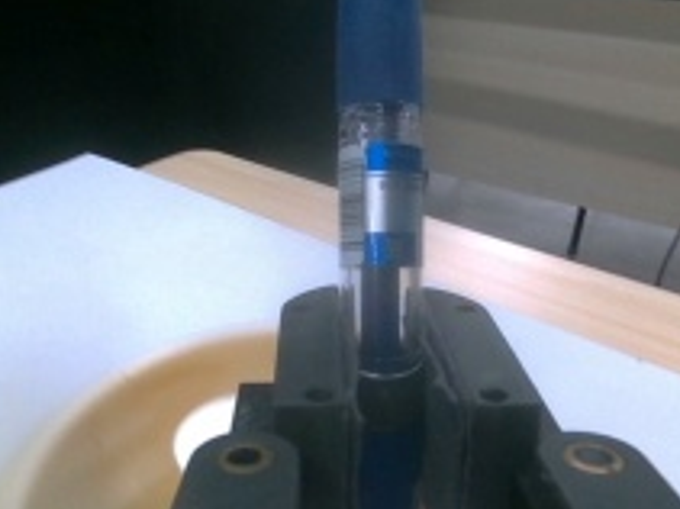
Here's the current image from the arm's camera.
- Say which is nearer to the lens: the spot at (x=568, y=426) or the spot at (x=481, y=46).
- the spot at (x=568, y=426)
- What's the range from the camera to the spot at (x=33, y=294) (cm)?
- 34 cm
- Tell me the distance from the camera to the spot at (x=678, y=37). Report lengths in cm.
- 124 cm
